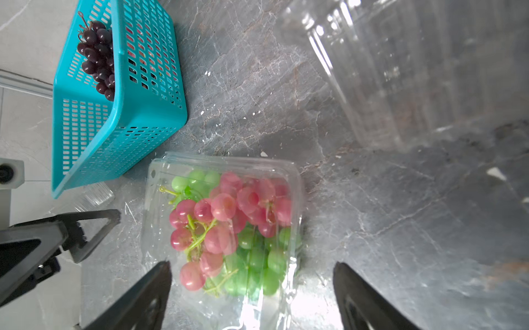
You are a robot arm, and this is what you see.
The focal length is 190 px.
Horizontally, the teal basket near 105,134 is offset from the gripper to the left.
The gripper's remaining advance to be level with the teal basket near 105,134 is 5.0 in.
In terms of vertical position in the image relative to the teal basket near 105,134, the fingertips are further down.
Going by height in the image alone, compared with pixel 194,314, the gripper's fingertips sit higher.
